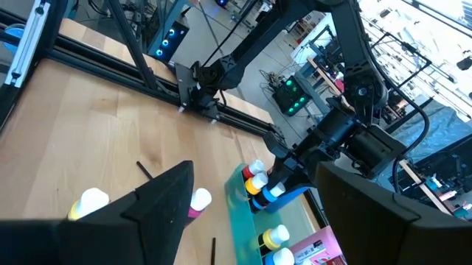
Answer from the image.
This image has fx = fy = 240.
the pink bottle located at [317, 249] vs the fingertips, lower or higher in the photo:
lower
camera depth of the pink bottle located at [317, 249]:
428 millimetres
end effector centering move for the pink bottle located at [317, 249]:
right: 138 millimetres, then down: 295 millimetres
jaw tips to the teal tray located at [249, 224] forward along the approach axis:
250 millimetres
